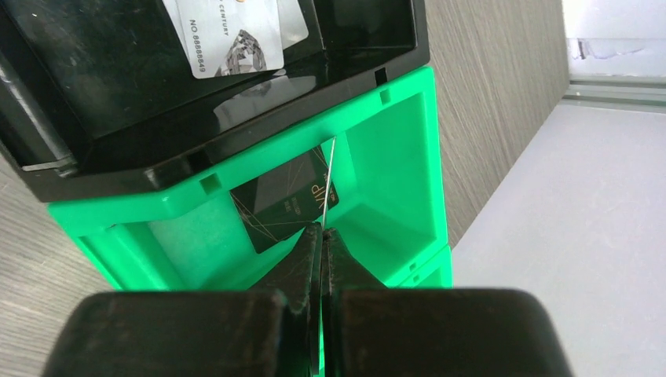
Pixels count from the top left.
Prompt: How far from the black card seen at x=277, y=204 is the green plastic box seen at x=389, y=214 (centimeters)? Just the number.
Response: 8.1

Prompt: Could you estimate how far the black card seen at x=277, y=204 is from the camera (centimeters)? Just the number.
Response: 23.1

